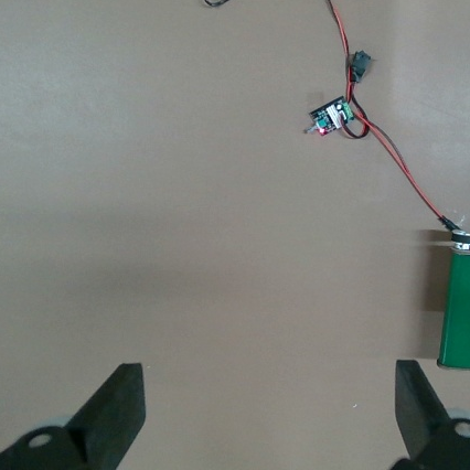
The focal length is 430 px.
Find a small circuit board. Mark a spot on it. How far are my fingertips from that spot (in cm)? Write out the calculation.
Where the fingertips would meet: pixel (272, 371), depth ~ 16.4 cm
Small circuit board: pixel (335, 114), depth ~ 56.0 cm
Ahead = object depth - fingertip depth = 56.0 - 16.4 = 39.6 cm
Right of the fingertips ~ 5.8 cm
Down from the fingertips ~ -18.8 cm
Total distance = sqrt(ahead**2 + right**2 + down**2) = sqrt(39.6**2 + 5.8**2 + (-18.8)**2) = 44.2 cm
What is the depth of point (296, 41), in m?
0.56
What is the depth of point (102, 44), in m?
0.55
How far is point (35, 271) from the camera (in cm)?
58.8
